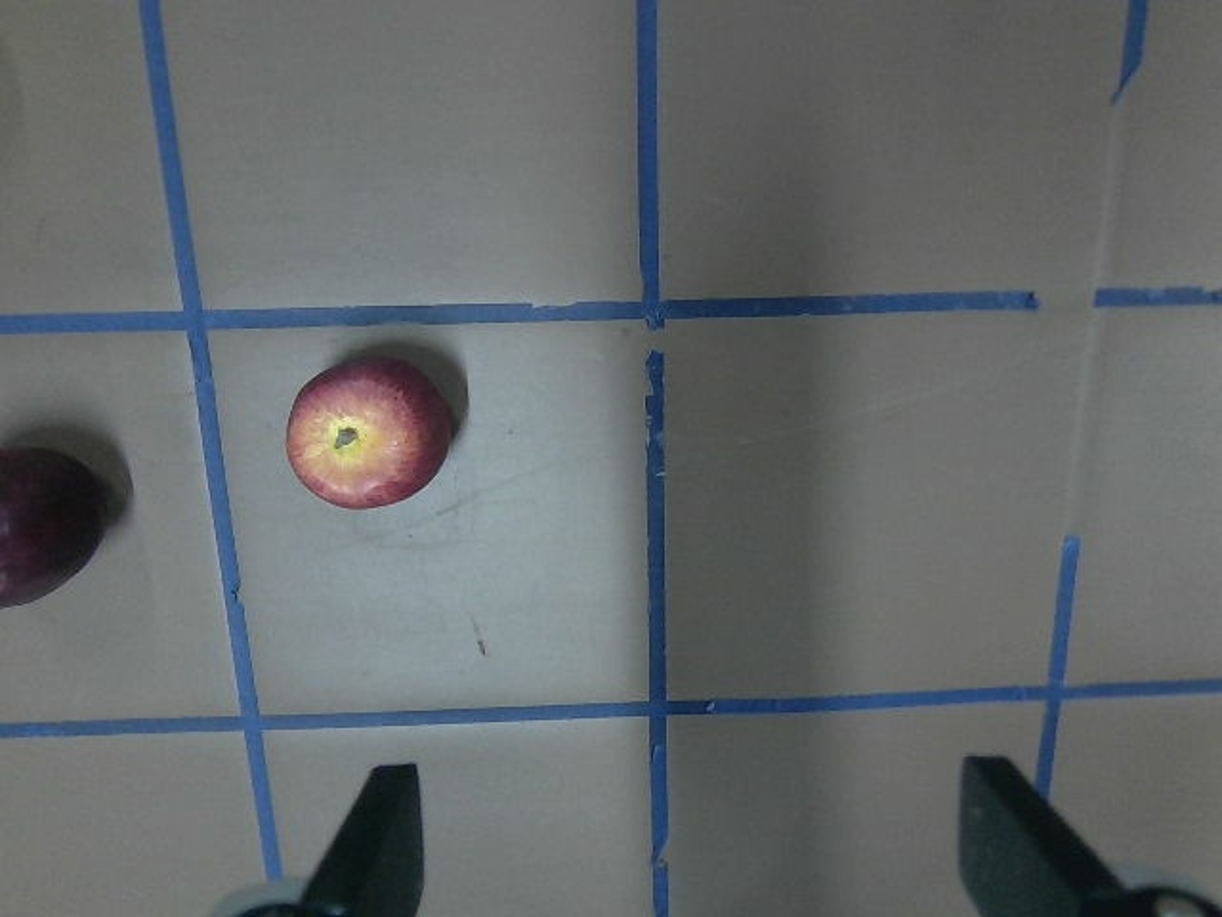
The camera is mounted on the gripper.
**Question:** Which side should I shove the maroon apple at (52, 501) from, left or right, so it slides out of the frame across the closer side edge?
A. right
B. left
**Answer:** A

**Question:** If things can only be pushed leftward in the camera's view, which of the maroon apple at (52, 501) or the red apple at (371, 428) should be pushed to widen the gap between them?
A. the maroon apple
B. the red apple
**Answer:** A

